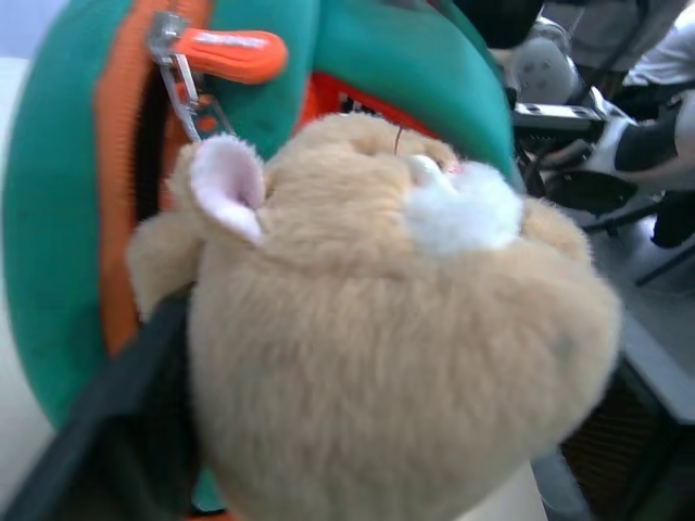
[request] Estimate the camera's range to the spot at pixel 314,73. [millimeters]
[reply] 121 mm
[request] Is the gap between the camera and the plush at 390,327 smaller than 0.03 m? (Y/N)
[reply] N
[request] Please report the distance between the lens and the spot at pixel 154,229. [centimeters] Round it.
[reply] 8 cm
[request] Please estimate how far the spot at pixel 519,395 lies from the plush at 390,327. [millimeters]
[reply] 19 mm
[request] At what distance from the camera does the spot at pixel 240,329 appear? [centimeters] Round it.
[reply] 6 cm
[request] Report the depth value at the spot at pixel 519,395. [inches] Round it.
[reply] 2 in
